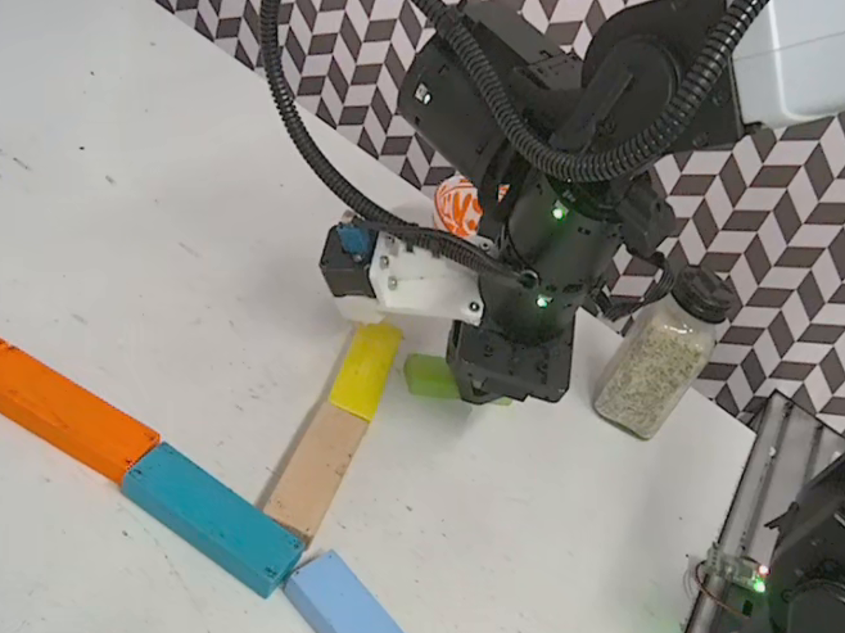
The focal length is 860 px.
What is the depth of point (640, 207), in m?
0.42
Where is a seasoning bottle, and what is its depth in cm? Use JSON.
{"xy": [676, 331], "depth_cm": 56.6}
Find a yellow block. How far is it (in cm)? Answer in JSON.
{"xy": [360, 385], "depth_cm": 52.8}
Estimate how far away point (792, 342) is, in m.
0.71
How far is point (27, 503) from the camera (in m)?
0.40
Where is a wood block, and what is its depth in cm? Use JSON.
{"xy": [308, 482], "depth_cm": 46.2}
